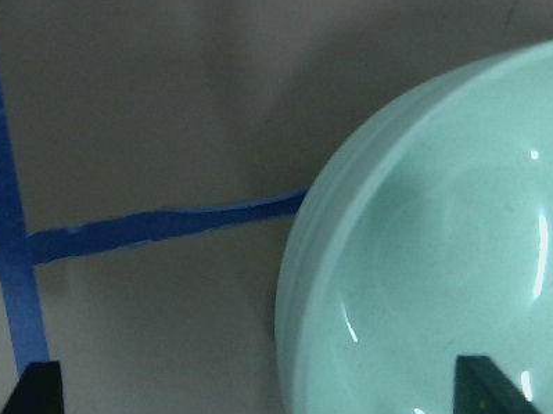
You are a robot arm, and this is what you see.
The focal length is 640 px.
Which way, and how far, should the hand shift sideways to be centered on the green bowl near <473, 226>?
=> right: 75 millimetres
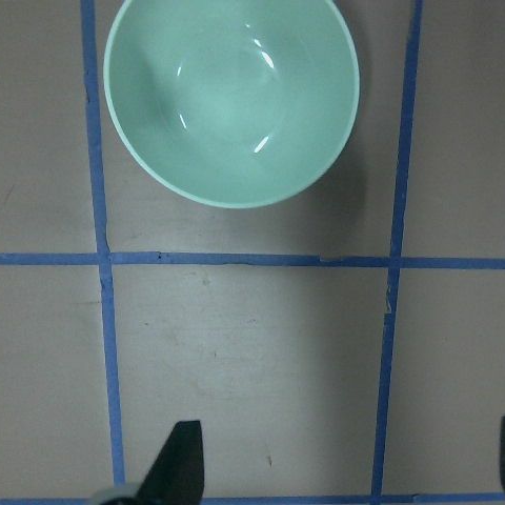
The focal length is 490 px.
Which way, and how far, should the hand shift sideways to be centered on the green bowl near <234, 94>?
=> left: 71 millimetres
